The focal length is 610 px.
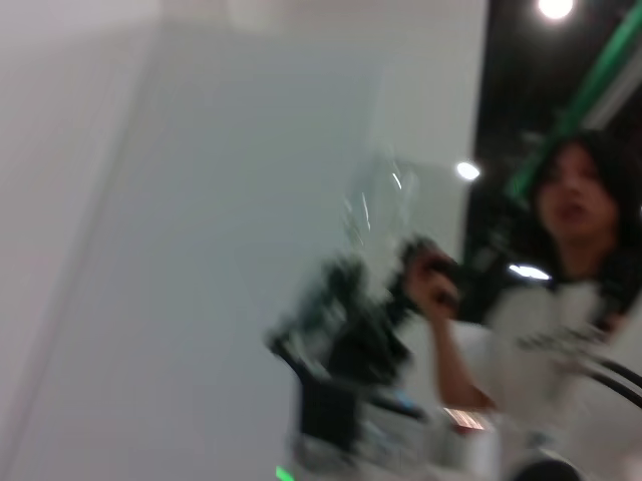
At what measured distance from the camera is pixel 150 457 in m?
0.796

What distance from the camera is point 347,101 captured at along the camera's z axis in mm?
1020

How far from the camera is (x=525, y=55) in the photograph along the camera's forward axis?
15.252 ft

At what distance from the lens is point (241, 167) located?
968 mm

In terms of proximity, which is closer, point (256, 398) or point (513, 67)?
point (256, 398)

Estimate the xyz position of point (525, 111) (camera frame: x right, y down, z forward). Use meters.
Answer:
(1.629, -1.024, 4.771)

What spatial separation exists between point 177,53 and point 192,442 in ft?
2.104

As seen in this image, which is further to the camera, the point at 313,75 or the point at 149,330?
the point at 313,75

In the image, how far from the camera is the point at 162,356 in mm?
852

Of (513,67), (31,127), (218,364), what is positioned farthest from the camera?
(513,67)

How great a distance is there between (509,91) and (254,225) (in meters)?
4.328

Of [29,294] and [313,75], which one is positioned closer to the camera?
[29,294]

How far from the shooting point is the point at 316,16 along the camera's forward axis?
2168 mm

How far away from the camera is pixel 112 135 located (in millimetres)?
950

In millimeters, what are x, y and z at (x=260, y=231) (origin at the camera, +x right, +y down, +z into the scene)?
(-83, -18, 926)

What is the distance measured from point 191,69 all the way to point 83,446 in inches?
24.18

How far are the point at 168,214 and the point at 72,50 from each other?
264 millimetres

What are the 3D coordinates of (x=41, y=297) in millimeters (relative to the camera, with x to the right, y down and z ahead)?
(-363, 71, 820)

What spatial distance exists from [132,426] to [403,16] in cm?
176.6

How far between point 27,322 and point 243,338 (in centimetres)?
27.9

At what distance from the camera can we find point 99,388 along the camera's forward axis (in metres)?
0.835

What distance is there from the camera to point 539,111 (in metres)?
4.782

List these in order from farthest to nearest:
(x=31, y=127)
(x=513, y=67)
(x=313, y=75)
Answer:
(x=513, y=67)
(x=313, y=75)
(x=31, y=127)
